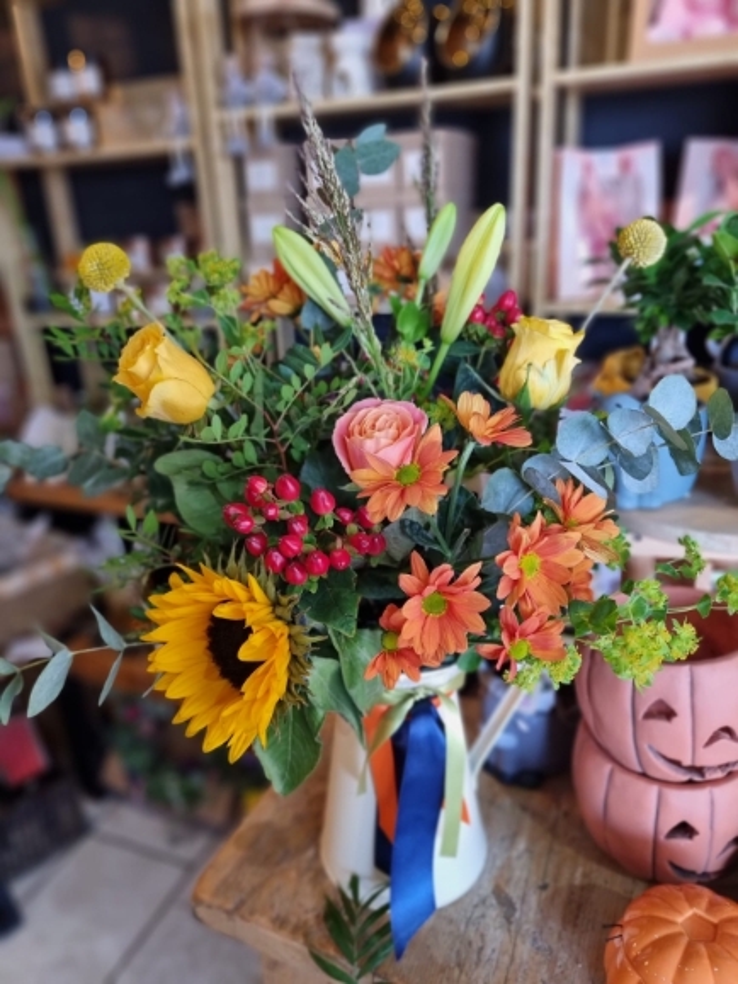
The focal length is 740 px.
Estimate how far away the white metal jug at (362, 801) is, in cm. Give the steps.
Endpoints: (426, 671), (374, 890)
Physical span ~ 20.6 cm
Span in pixels = sqrt((426 - 374)**2 + (890 - 671)**2) = 225 px
Depth = focal length * physical span / span in pixels = 740 * 20.6 / 225 = 67.8 cm
